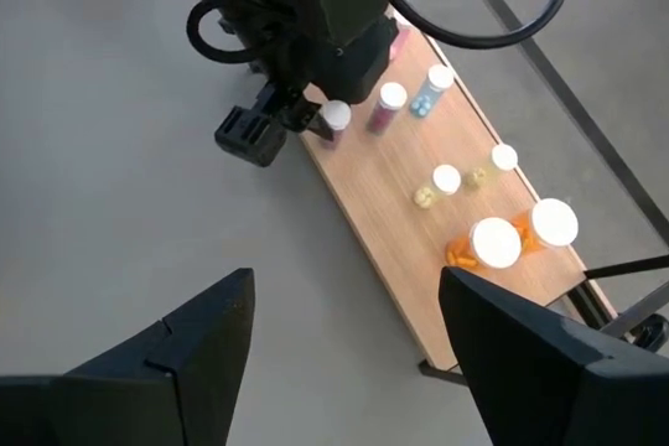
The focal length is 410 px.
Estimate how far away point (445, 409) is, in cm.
41.2
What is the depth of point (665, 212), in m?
1.47
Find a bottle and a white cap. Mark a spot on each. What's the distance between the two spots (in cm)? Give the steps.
Bottle: at (487, 248), depth ≈ 34.8 cm
White cap: at (553, 218), depth ≈ 36.4 cm
Gap in the image plane ≈ 7.2 cm
Depth gap = 36.4 - 34.8 = 1.6 cm
Straight-line distance = sqrt(gap in the image plane^2 + depth gap^2) = sqrt(7.2^2 + 1.6^2) = 7.4 cm
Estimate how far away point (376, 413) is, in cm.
40.4
